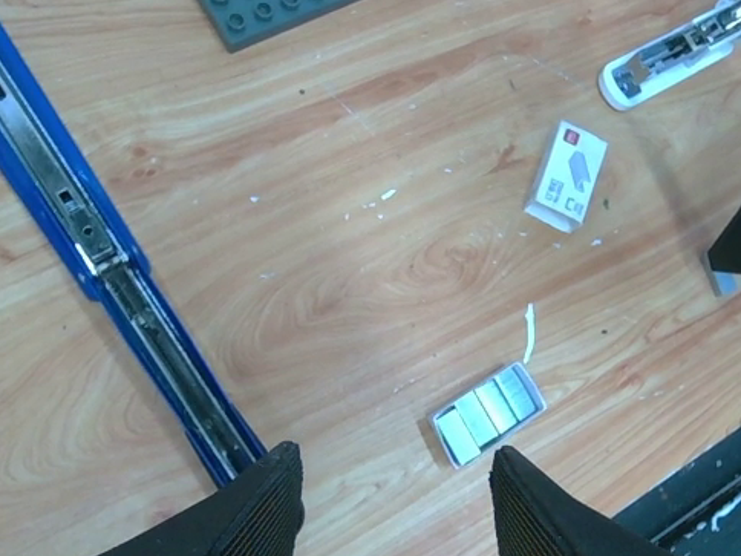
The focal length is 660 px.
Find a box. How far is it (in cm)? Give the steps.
Position in the image: (577, 150)
Edges: (550, 225), (585, 132)
Apparent size = sqrt((585 - 550)**2 + (225 - 132)**2) = 99 px
Actual size ~ 5.7 cm
Distance from the camera = focal length * actual size / apparent size = 660 * 5.7 / 99 = 38.0 cm
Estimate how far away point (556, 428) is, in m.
0.360
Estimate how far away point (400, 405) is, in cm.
33.8
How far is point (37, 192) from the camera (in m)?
0.288
